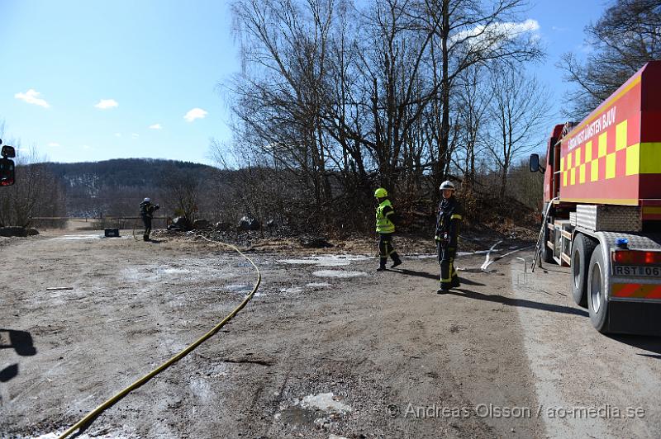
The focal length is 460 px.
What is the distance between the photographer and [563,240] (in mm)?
8023

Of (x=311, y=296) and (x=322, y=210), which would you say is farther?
(x=322, y=210)

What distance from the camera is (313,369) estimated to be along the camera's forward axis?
425 centimetres

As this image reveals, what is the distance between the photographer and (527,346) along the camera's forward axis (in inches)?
188

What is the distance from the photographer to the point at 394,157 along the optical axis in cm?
1834

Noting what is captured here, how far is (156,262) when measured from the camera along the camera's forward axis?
38.6ft

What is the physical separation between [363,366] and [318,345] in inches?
31.1

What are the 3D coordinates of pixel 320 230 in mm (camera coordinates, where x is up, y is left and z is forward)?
(-431, 399, 17719)

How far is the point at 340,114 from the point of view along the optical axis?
17.8 m

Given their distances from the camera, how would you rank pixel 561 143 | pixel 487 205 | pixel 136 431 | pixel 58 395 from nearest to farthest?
pixel 136 431, pixel 58 395, pixel 561 143, pixel 487 205

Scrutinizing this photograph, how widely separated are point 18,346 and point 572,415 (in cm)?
544

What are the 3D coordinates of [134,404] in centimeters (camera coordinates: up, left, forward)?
(-145, 153, 358)

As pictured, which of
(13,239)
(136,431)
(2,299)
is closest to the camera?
(136,431)

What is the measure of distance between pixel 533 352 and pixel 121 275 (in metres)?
8.40

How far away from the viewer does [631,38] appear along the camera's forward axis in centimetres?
1902

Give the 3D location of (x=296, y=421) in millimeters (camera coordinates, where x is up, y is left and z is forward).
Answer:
(-1447, 246, 3281)

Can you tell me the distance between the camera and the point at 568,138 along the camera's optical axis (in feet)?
26.5

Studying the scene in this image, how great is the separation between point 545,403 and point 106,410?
11.0 feet

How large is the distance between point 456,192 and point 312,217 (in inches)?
250

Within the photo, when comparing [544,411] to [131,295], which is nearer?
[544,411]

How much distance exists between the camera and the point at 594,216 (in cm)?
548

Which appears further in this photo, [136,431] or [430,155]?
[430,155]

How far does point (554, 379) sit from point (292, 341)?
2623 mm
